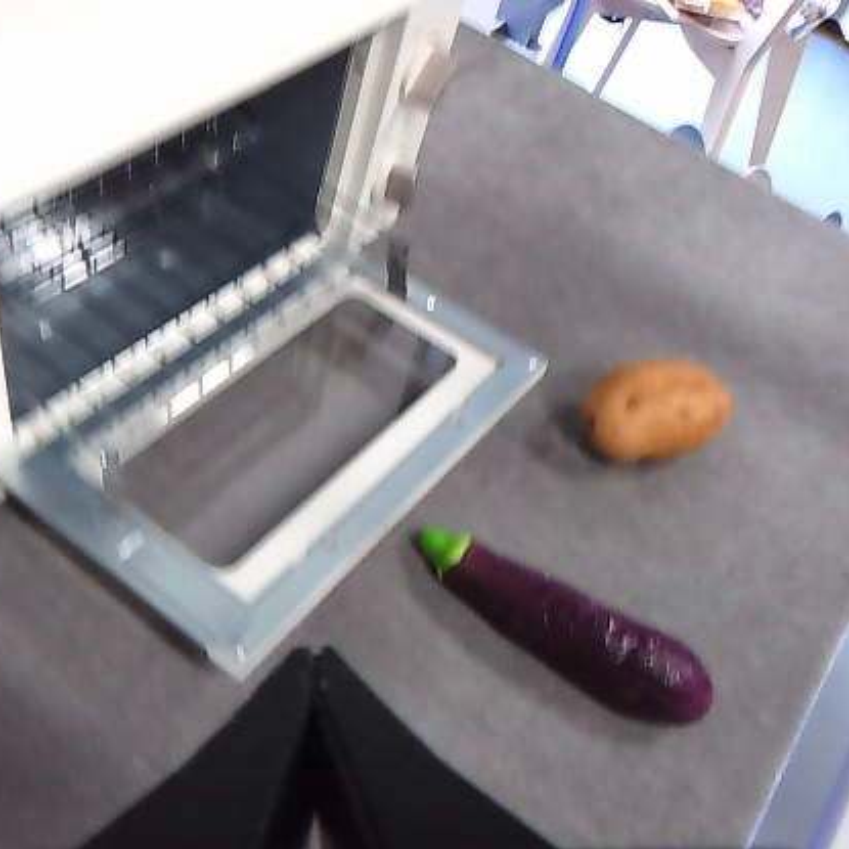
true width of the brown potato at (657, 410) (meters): 0.06
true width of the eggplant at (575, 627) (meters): 0.04
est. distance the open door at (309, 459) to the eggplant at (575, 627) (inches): 7
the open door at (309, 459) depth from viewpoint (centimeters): 56
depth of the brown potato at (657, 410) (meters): 0.56
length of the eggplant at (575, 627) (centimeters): 16
